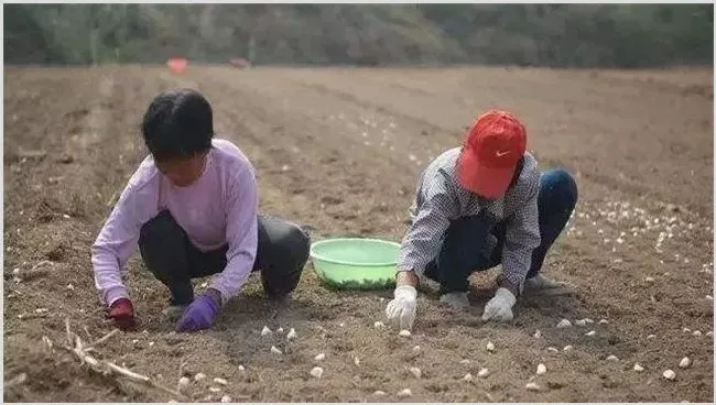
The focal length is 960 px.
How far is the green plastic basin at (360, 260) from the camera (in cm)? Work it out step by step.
Endpoints: (309, 257), (399, 257)
True span ≈ 32.5 cm
Apparent span = 399 - 309 = 90 px
Depth = focal length × true span / apparent span = 960 × 32.5 / 90 = 346.7 cm
